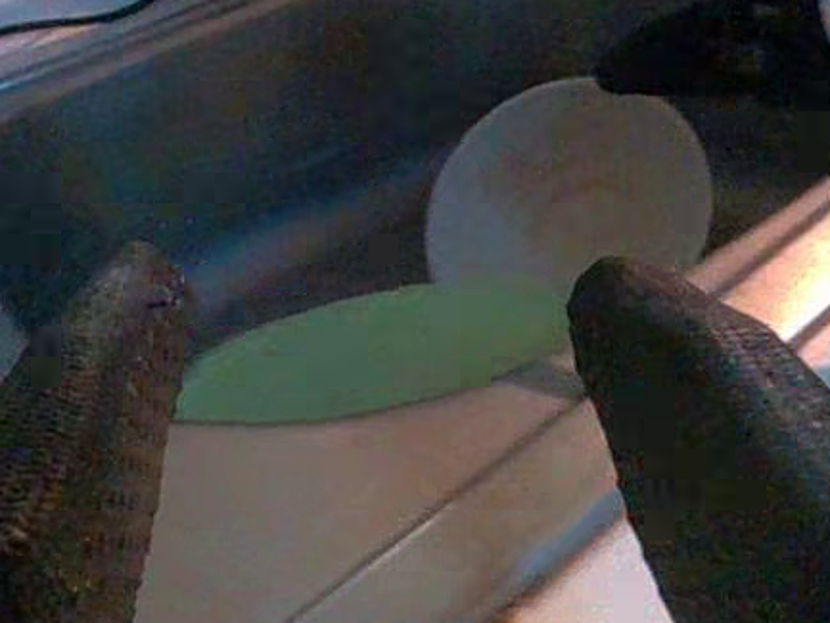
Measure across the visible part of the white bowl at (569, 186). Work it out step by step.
Physical size ≈ 12.4 cm
Edge pixels: (442, 172), (712, 203)
Apparent size = √((712 - 442)² + (203 - 172)²) = 272 px
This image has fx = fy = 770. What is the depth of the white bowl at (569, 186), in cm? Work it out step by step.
Depth = focal length × physical size / apparent size = 770 × 12.4 / 272 = 35.1 cm
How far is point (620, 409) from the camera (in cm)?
8.9
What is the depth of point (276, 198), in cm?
53.0
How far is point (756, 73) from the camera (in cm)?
26.4
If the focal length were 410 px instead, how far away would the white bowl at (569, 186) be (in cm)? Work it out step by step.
Depth = focal length × physical size / apparent size = 410 × 12.4 / 272 = 18.7 cm
